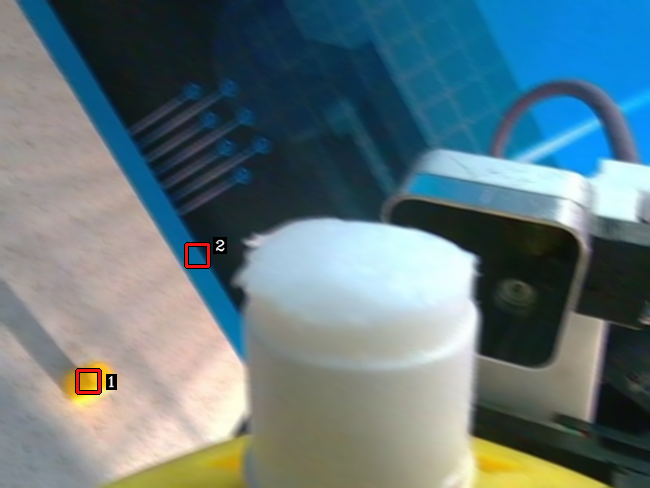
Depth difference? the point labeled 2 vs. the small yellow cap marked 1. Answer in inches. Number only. 11.7
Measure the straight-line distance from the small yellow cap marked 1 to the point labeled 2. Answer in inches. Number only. 12.2
